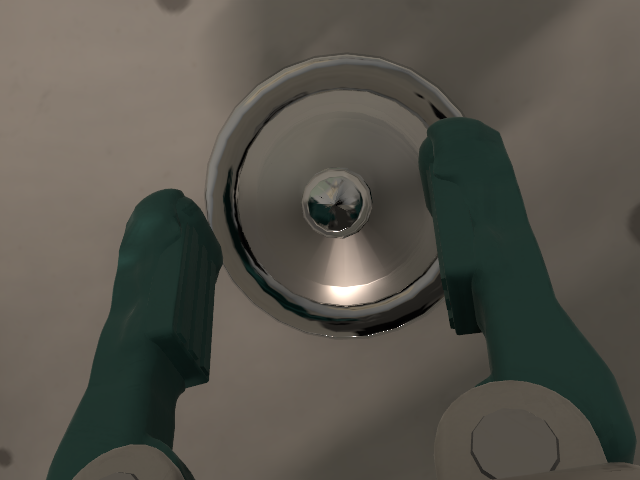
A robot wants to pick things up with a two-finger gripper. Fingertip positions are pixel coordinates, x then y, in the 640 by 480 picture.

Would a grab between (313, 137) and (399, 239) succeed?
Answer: Yes

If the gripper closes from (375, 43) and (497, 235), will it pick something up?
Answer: No

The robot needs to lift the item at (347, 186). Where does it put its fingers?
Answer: [[313, 136], [367, 265]]

